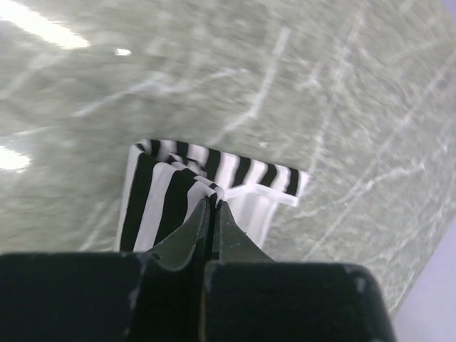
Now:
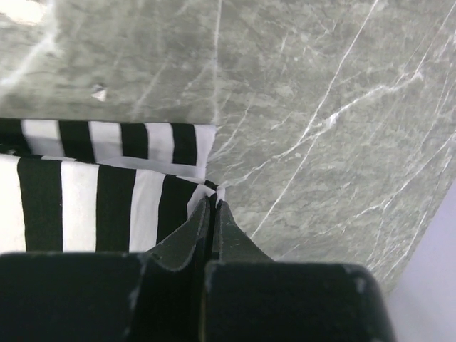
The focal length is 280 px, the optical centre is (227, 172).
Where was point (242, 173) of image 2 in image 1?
[312, 209]
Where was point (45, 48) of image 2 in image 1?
[250, 115]
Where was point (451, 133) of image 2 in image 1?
[437, 210]
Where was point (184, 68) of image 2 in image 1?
[305, 137]
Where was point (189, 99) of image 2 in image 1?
[301, 155]
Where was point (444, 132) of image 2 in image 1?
[433, 208]
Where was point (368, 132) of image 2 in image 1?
[387, 198]
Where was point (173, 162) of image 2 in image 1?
[283, 192]
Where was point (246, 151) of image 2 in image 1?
[319, 194]
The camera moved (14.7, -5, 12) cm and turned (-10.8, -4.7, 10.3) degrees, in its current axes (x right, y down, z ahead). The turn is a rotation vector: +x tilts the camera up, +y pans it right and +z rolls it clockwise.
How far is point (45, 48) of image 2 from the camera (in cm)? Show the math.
Same point in image 1: (250, 115)
Lens distortion: small
Corrected for the turn = (250, 115) rotated by (10.8, 4.7, -10.3) degrees = (259, 51)
Disparity in x = 259 - 45 = 214 px
Pixels from centre = 259 - 227 = 32 px
Depth = (focal length * move right - pixels from centre * move ahead) / disparity = (280 * 14.7 - 32 * 12) / 214 = (4116 - 384) / 214 = 3732 / 214 = 17.4 cm
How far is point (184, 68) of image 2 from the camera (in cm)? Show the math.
Same point in image 1: (305, 137)
Lens distortion: small
Corrected for the turn = (305, 137) rotated by (10.8, 4.7, -10.3) degrees = (322, 63)
Disparity in x = 322 - 184 = 138 px
Pixels from centre = 322 - 227 = 95 px
Depth = (focal length * move right - pixels from centre * move ahead) / disparity = (280 * 14.7 - 95 * 12) / 138 = (4116 - 1140) / 138 = 2976 / 138 = 21.6 cm
